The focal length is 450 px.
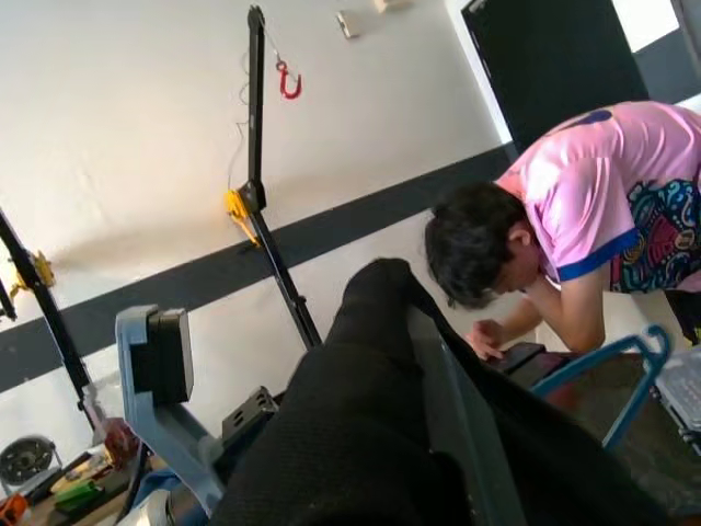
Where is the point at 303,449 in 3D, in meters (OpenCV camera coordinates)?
(-0.007, 0.031, 0.073)

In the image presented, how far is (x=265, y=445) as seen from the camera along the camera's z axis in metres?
0.079

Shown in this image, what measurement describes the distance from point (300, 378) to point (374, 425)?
0.071 ft

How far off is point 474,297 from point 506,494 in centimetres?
77.4

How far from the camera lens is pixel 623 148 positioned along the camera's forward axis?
2.646 ft

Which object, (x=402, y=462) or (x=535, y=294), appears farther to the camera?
(x=535, y=294)

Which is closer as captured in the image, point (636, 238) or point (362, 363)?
point (362, 363)

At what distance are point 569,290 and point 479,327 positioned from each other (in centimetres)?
23.8

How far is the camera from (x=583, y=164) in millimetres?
767

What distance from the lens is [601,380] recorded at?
0.645 meters

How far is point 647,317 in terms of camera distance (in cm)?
108.4

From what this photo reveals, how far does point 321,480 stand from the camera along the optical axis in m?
0.066

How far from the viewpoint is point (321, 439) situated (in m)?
0.073

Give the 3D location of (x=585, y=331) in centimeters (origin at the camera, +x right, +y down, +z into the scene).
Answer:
(39.7, 12.5, 74.8)

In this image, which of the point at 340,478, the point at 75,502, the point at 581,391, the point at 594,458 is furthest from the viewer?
the point at 75,502

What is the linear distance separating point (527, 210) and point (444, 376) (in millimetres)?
792

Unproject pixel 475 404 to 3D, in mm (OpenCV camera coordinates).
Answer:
(24, 28, 85)

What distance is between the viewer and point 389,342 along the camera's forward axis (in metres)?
0.097

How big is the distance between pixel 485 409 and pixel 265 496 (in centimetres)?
4.4

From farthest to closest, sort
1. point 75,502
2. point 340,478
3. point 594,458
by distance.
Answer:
point 75,502
point 594,458
point 340,478

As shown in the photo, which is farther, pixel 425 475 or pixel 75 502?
pixel 75 502

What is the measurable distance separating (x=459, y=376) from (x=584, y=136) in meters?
0.859

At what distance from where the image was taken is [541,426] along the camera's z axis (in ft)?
0.332
